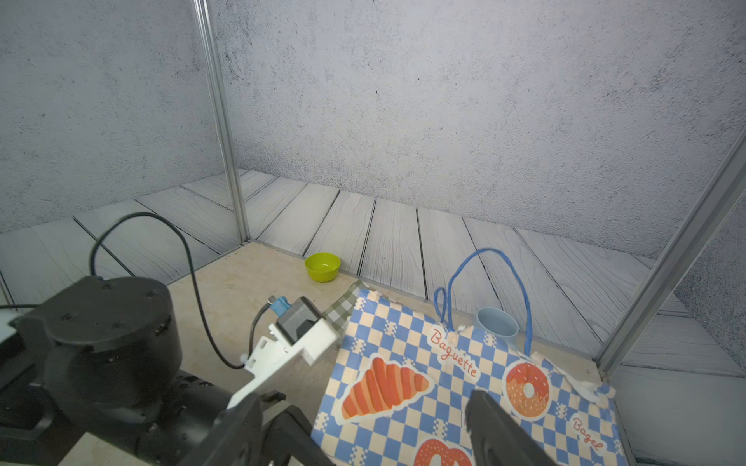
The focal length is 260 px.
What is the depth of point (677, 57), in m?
0.41
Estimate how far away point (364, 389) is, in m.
0.22
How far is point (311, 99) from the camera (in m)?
0.71
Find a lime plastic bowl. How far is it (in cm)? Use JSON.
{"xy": [322, 264], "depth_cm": 81.5}
